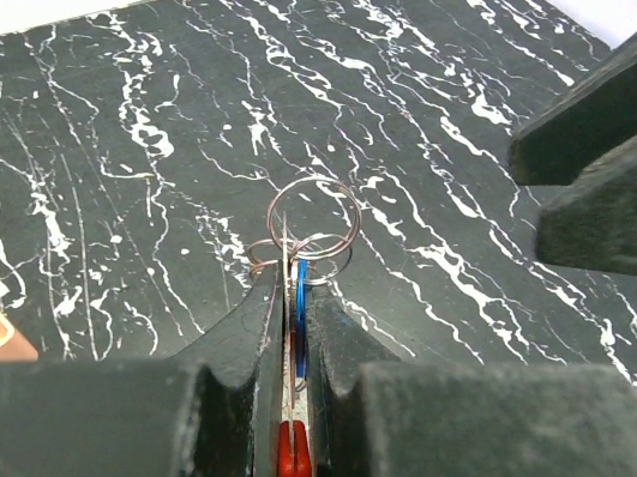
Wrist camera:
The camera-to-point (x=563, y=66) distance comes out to 530 millimeters.
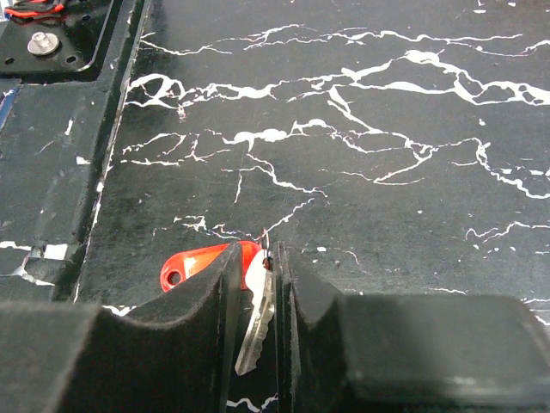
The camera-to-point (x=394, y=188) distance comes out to 172 millimeters.
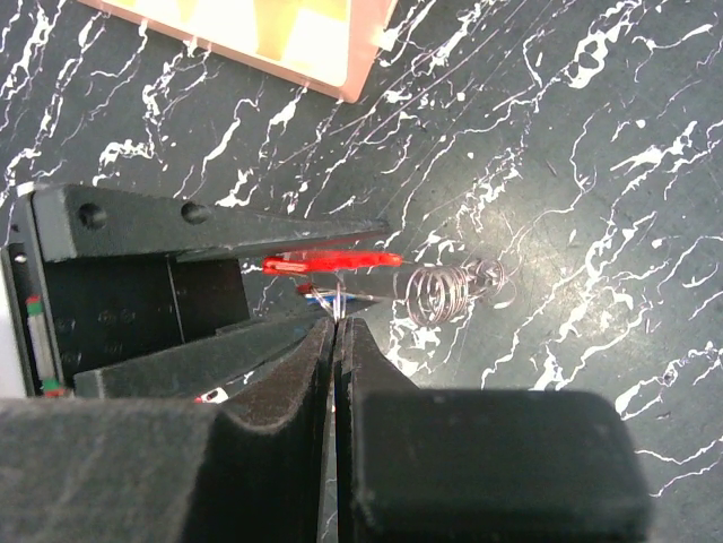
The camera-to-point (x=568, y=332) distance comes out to 350 millimeters.
